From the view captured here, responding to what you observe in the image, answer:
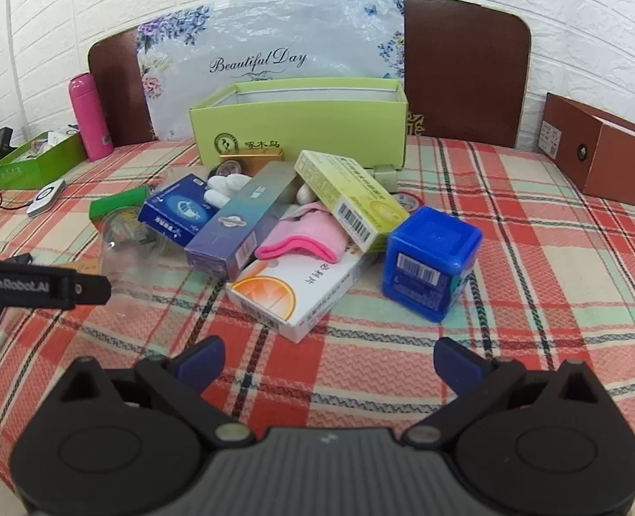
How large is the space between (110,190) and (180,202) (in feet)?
0.844

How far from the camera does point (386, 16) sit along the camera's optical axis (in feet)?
1.260

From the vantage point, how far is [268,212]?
0.849ft

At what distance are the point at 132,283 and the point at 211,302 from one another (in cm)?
8.9

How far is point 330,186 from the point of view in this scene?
260 mm

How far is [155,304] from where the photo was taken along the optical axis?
0.239m

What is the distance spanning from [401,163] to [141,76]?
516 millimetres

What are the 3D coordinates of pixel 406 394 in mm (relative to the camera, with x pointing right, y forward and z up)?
(53, 177, -81)

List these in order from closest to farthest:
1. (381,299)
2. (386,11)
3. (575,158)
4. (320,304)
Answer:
(320,304), (381,299), (575,158), (386,11)

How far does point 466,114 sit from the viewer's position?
457 millimetres

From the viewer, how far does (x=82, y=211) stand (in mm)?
375

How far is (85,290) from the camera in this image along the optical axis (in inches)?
6.12

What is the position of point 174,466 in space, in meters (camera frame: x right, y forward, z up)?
(-0.025, 0.044, -0.036)

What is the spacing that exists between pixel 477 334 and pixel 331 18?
18.64 inches

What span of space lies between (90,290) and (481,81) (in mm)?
558

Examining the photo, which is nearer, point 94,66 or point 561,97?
point 561,97

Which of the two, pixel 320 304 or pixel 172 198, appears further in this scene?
pixel 172 198

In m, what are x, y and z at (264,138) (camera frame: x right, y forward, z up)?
(-0.067, 0.389, 0.150)

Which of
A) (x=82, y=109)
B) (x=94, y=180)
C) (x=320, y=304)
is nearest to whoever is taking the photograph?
(x=320, y=304)

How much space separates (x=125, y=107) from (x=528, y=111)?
77.9 centimetres

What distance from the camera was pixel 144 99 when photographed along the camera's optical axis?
0.528 meters

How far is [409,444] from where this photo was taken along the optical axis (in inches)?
2.11

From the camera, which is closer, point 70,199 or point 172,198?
point 172,198
